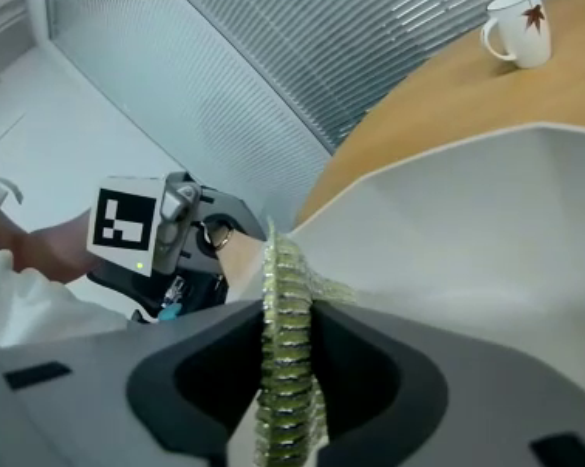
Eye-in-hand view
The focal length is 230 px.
How far away does pixel <118, 34> sit from the point where this was shot, in metres? Tell me briefly. 0.709 m or so.
what is distance of pixel <121, 124> to the camera
In metres, please. Tell me briefly. Somewhere near 1.358 m.
Which of pixel <404, 336> and the scrubber at <285, 373> is at the greater distance from the camera? Tell me briefly. The scrubber at <285, 373>, by depth.
Say which is more distant from the camera: pixel <99, 282> or pixel <102, 70>. Tell me briefly. It would be pixel <99, 282>.
